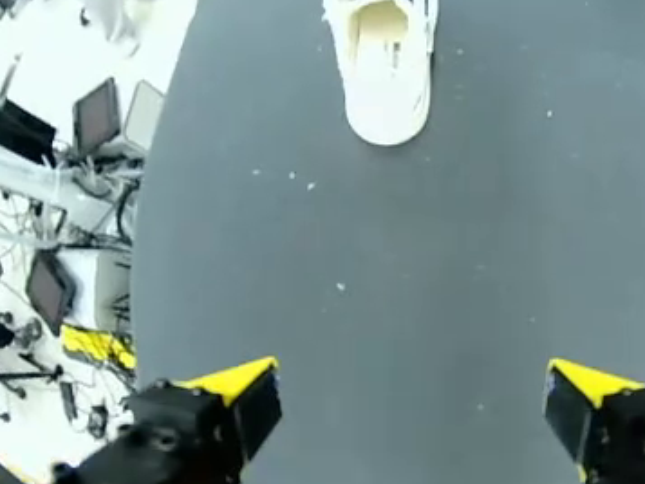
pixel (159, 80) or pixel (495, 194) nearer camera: Pixel (495, 194).
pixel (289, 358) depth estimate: 33 centimetres.
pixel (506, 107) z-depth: 32 centimetres.
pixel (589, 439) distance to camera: 6 centimetres.
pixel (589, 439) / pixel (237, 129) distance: 40 centimetres.
